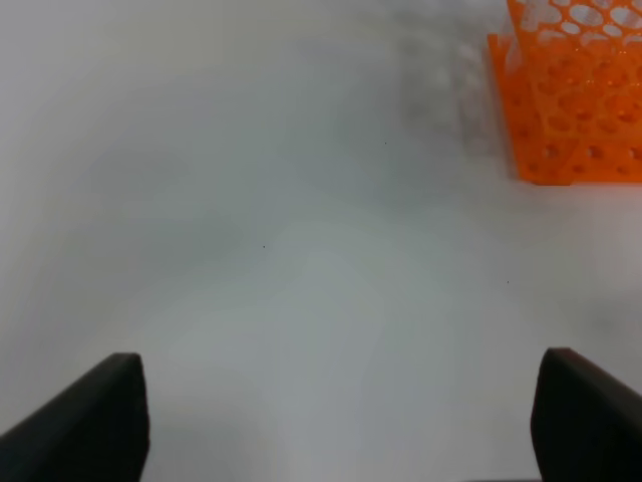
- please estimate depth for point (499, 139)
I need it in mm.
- roughly 488 mm
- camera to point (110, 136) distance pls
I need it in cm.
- roughly 44.6 cm
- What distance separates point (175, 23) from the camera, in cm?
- roughly 52.8 cm
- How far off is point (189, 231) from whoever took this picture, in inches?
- roughly 15.9 in
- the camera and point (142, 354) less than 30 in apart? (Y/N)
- Y
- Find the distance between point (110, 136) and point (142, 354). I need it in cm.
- roughly 17.8 cm
